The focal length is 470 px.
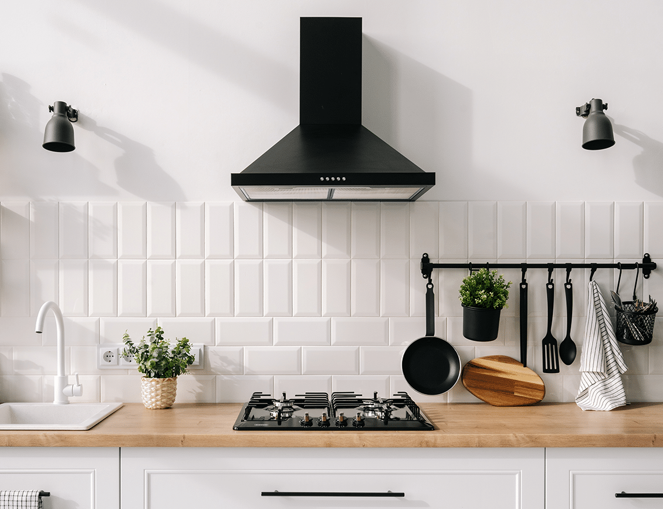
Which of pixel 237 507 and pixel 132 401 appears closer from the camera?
pixel 237 507

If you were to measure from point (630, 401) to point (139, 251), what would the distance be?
2207 millimetres

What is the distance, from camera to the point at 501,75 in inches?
81.5

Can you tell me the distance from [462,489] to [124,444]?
3.58 ft

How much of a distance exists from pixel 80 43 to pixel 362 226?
1.45 metres

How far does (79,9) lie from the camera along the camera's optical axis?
2047 mm

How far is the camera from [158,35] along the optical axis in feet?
6.74

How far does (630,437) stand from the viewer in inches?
59.4

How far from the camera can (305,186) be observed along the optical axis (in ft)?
5.25

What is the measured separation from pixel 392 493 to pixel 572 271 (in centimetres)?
123

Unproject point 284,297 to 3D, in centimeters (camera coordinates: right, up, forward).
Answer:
(-20, -19, 204)

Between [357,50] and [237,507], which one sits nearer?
[237,507]

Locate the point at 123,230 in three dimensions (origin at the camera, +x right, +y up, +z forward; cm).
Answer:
(-90, 10, 204)

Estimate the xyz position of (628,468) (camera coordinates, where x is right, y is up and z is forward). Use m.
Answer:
(0.96, -0.69, 1.53)

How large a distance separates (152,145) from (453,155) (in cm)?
131

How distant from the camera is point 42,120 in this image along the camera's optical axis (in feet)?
6.75

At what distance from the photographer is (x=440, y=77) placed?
2.07m

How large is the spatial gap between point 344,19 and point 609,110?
4.01 feet

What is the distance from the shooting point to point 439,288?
6.73 feet

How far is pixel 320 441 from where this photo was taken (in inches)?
59.2
